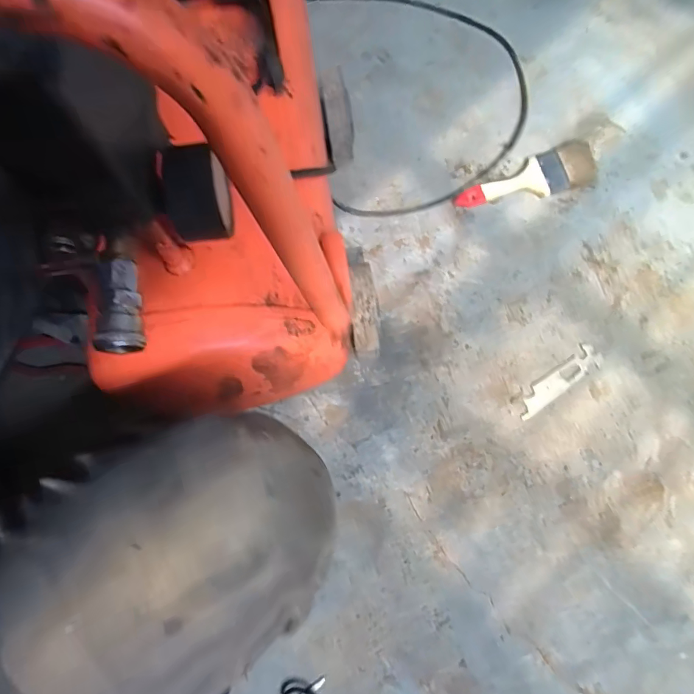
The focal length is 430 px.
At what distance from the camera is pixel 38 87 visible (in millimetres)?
148

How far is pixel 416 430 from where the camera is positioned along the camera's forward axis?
560 mm

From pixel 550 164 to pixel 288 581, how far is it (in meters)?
0.642

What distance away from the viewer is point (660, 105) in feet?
2.119

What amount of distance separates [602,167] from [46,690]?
2.552 feet

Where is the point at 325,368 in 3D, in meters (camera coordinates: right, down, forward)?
(-0.019, 0.019, 0.382)

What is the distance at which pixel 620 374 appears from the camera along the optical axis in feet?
1.880

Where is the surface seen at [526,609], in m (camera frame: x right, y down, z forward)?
(0.214, 0.313, 0.516)

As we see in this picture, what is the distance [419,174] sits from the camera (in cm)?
62.9

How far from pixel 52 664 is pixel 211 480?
0.100 meters

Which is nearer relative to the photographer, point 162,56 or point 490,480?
point 162,56

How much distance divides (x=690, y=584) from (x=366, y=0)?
95.2 cm

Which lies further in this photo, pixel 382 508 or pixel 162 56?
pixel 382 508

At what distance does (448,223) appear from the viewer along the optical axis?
619 mm

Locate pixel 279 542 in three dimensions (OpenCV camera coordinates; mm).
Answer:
(-30, 87, 194)

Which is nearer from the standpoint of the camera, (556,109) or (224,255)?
(224,255)

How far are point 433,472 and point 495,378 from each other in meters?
0.147

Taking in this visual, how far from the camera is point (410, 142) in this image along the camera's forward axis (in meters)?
0.641

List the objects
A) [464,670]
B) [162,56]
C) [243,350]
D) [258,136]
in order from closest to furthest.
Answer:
1. [162,56]
2. [258,136]
3. [243,350]
4. [464,670]

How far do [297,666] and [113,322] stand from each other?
493mm

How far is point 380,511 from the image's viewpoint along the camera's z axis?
0.541m

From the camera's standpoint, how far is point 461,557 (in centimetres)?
52.9

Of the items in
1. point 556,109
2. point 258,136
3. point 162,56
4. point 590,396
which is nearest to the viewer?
point 162,56
